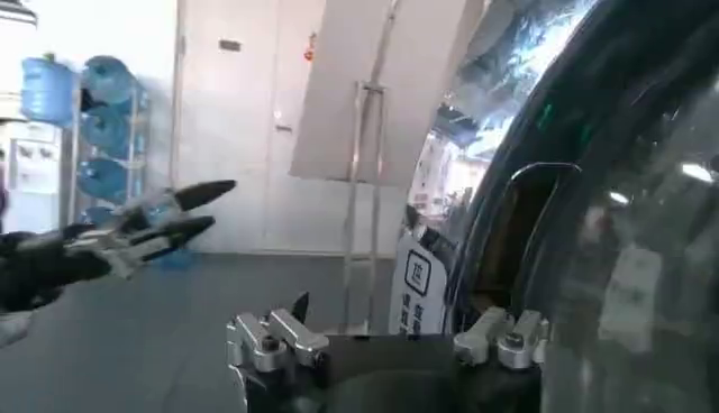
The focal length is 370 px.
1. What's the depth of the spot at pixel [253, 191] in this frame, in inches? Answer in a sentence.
The distance from the camera to the spot at pixel [253, 191] is 133.5 in.
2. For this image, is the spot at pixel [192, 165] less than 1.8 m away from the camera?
No.
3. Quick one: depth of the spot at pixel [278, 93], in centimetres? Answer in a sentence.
The spot at pixel [278, 93] sits 334.5 cm from the camera.
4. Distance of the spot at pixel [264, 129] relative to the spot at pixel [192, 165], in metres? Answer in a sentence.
The segment joining the spot at pixel [192, 165] and the spot at pixel [264, 129] has a length of 0.694 m.
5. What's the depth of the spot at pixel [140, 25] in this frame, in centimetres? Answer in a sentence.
The spot at pixel [140, 25] has a depth from the camera of 282.9 cm.
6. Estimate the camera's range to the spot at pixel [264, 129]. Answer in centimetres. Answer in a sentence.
Seen from the camera, the spot at pixel [264, 129] lies at a depth of 335.2 cm.
